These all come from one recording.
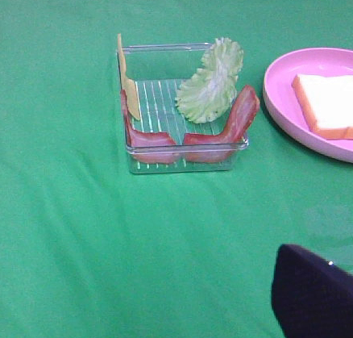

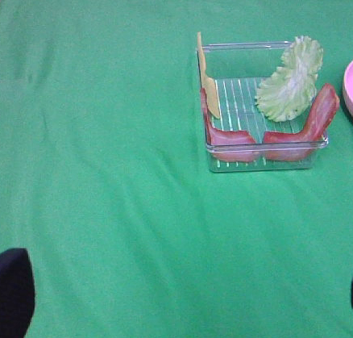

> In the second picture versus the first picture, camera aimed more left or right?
Left.
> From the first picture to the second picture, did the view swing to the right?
No.
